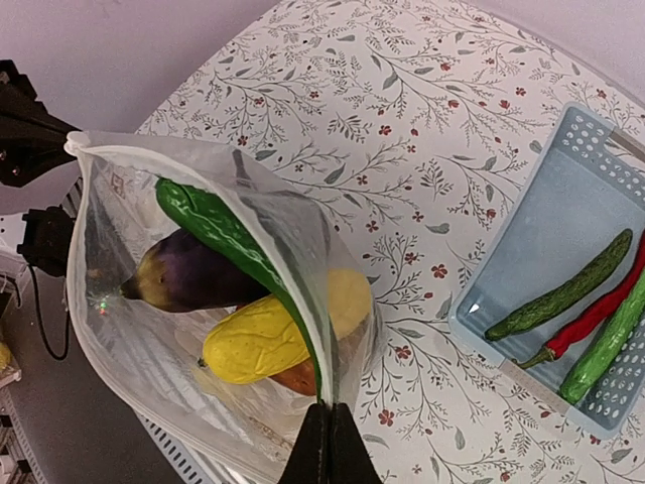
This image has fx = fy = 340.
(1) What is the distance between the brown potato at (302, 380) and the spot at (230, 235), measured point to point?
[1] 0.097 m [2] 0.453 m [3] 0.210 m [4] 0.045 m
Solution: 1
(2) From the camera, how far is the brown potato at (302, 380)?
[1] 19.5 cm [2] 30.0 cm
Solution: 1
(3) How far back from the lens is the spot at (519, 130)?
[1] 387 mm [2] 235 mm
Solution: 1
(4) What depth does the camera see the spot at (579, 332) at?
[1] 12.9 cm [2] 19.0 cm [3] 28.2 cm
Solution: 3
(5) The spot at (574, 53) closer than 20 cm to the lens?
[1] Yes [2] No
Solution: 2
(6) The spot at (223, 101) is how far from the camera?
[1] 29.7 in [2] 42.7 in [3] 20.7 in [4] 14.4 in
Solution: 3
